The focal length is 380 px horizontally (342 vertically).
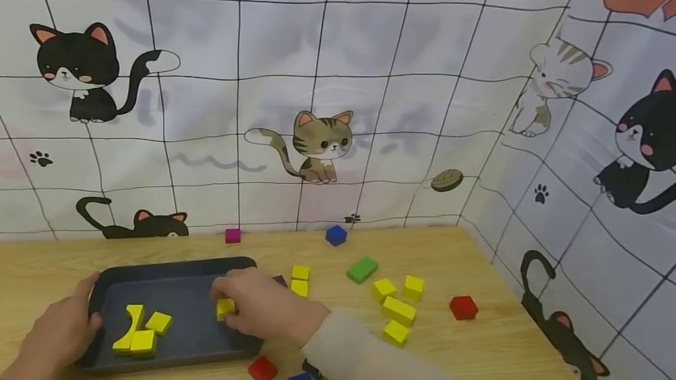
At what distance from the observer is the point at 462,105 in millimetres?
683

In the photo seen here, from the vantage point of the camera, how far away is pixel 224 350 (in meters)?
0.580

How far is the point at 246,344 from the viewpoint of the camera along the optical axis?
590 millimetres

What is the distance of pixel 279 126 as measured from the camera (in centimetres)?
62.3

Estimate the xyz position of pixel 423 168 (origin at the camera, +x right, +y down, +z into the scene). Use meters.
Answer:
(0.160, -0.048, 0.762)

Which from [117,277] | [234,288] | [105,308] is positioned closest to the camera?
[234,288]

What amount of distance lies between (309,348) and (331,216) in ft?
1.207

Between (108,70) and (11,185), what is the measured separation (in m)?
0.304

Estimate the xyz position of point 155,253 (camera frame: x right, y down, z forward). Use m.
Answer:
(-0.349, 0.137, 0.711)

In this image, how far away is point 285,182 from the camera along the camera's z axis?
27.93 inches

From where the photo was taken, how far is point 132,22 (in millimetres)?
453

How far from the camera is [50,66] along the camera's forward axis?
454mm

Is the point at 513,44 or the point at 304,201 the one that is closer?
the point at 513,44

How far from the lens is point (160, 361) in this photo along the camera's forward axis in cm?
55.0

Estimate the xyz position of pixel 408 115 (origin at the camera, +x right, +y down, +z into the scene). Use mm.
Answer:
(119, -143, 673)

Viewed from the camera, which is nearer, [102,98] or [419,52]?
[102,98]

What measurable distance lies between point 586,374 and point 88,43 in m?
0.856

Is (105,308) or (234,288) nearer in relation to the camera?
(234,288)

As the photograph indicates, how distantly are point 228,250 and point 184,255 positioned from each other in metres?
0.084

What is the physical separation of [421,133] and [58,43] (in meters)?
0.587

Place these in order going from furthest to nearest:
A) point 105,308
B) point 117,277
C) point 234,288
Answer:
point 117,277 > point 105,308 > point 234,288

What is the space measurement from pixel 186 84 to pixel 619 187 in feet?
1.895

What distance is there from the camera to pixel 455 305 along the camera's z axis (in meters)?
0.702
